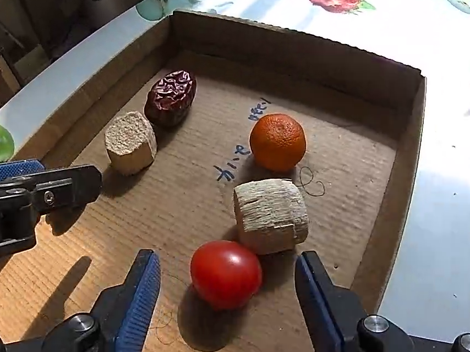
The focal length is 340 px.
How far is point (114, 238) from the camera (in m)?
0.173
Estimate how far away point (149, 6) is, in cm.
28.8
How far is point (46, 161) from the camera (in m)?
0.197
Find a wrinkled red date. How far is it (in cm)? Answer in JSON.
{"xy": [170, 96], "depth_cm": 20.2}
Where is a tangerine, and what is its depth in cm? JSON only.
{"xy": [278, 141], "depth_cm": 16.9}
